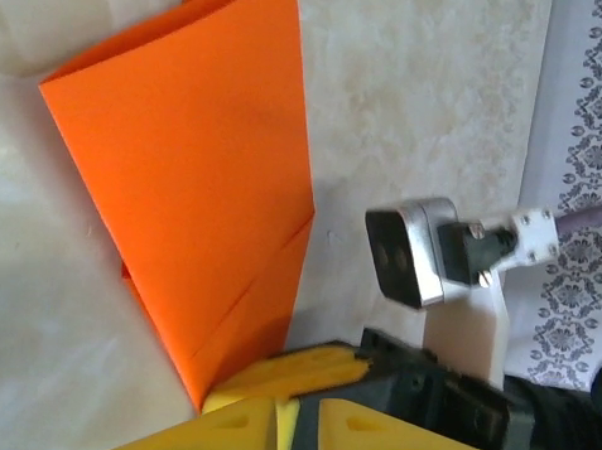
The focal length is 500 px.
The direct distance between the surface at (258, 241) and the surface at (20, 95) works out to 100 mm.
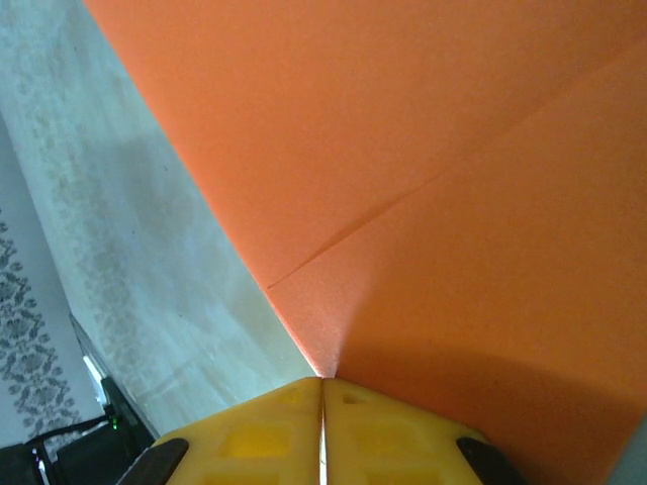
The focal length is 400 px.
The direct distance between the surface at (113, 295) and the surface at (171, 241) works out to 161 mm.
